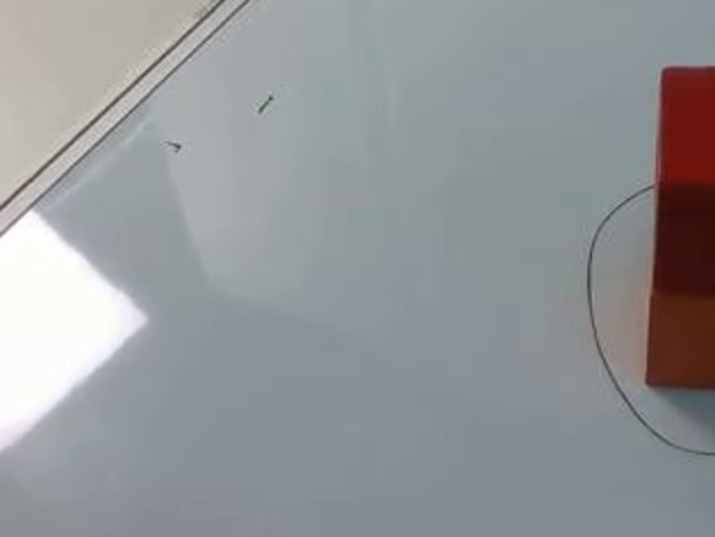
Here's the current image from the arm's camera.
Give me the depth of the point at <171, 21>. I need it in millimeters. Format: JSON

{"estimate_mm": 654}

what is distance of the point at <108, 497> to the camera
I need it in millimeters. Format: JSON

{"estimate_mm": 469}

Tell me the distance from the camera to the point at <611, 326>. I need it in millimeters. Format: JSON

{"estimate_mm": 484}

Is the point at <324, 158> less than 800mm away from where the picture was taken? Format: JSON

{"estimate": true}

